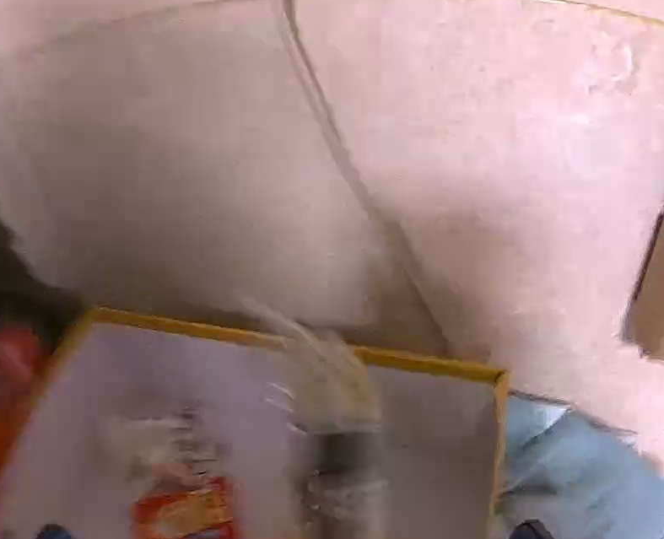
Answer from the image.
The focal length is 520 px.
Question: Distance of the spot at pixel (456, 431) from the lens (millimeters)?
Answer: 336 mm

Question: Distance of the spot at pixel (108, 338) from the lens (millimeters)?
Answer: 397 mm

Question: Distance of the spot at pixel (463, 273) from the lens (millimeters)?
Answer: 348 mm

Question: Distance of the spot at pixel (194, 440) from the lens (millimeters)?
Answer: 387 mm

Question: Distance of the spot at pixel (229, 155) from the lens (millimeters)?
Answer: 341 mm

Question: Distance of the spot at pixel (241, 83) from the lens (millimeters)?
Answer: 306 mm

